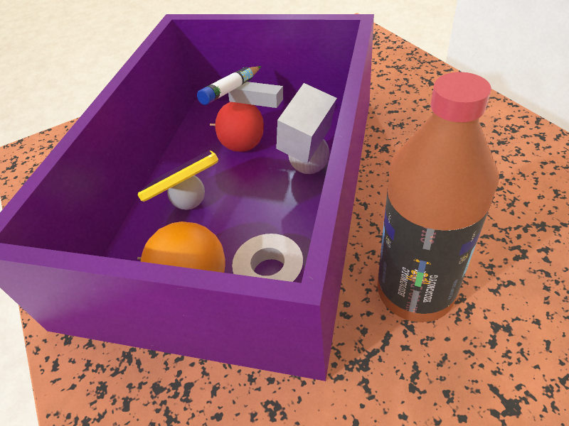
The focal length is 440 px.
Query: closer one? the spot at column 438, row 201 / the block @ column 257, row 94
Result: The spot at column 438, row 201.
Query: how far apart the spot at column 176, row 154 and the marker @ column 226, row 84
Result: 124 millimetres.
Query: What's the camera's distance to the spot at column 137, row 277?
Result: 290 millimetres.
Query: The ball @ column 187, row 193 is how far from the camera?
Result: 462 millimetres.
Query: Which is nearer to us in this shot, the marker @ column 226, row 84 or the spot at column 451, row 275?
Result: The spot at column 451, row 275.
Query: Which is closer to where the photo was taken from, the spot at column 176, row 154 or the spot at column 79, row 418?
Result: The spot at column 79, row 418.
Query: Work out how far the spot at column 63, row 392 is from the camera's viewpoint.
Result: 368 millimetres.
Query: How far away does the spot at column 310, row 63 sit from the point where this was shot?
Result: 552 millimetres.
